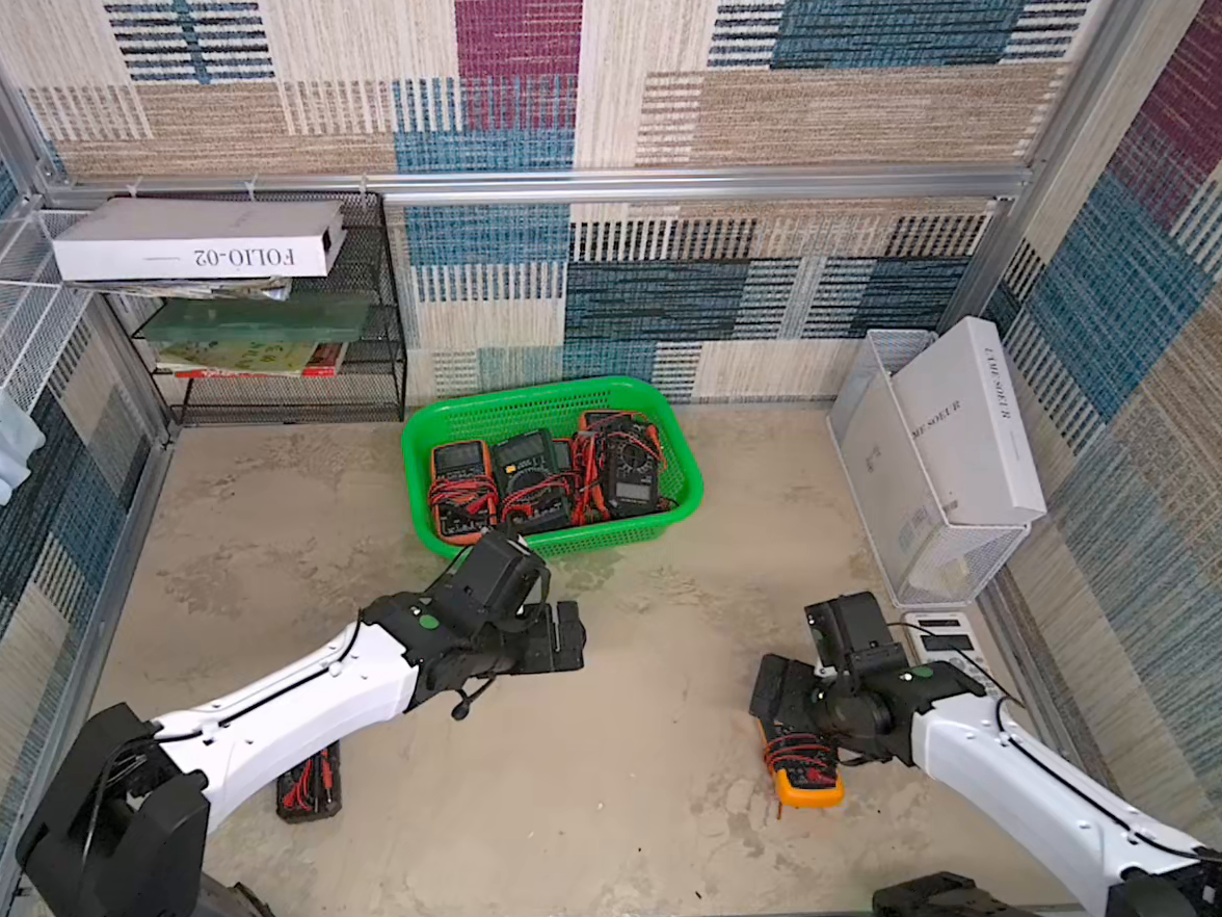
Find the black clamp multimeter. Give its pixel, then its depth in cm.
(630, 450), 99.7 cm
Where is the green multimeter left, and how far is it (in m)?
(533, 500), 0.999 m
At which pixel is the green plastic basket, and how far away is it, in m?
(552, 405), 1.144 m
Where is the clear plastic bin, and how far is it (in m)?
(925, 560), 0.944 m
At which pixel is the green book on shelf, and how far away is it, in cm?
(227, 317), 101.0 cm
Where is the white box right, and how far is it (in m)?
(959, 405), 0.952 m
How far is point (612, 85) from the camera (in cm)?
88.3
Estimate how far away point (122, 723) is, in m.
0.463
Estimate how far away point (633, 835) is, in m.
0.838
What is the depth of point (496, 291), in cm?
110.7
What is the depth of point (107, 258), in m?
0.801
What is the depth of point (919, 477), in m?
0.927
